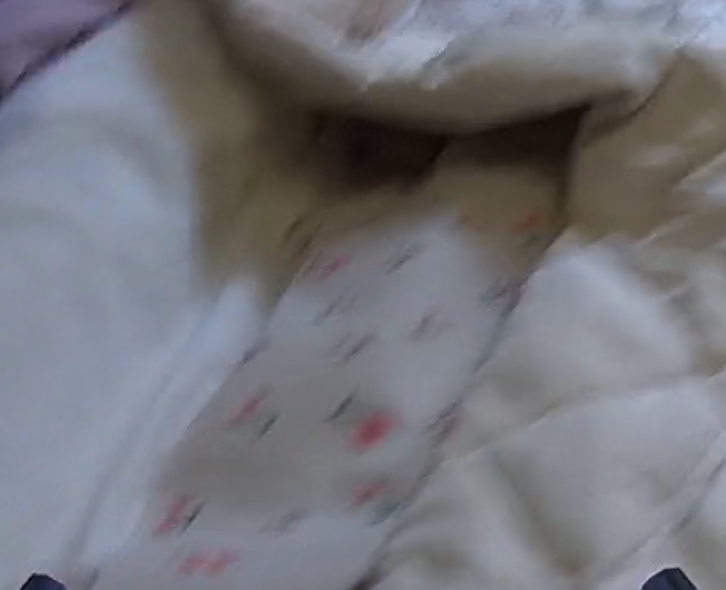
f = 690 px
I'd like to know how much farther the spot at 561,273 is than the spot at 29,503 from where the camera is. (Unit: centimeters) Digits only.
4.7
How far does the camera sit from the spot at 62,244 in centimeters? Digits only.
25.6
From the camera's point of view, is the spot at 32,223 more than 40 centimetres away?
No
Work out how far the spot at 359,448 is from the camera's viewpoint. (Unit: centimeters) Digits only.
19.9
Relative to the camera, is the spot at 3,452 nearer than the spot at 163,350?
Yes
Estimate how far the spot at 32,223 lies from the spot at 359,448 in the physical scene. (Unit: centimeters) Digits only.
16.0
